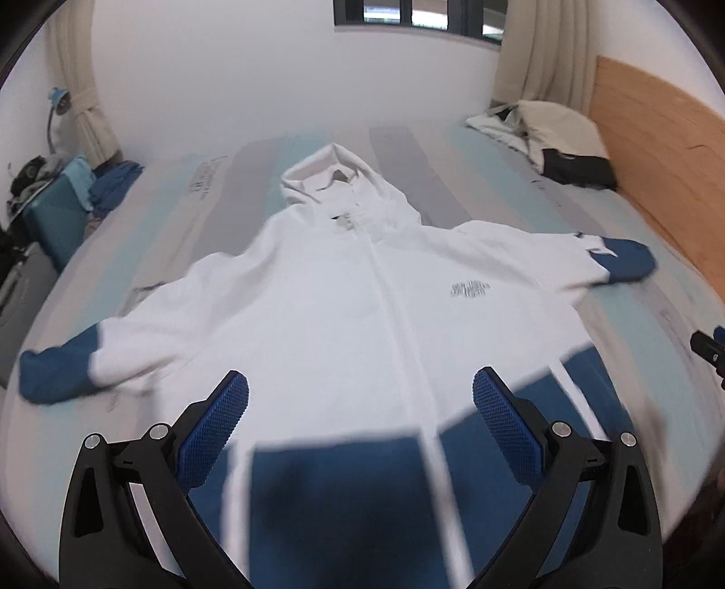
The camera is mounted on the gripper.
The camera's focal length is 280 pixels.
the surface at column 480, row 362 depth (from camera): 293 millimetres
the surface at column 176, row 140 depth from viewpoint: 770 millimetres
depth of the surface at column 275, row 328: 332 millimetres
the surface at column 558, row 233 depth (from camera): 520 millimetres
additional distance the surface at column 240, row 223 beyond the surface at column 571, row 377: 283 millimetres
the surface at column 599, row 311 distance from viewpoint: 342 millimetres
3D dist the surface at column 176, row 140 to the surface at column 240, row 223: 673 millimetres
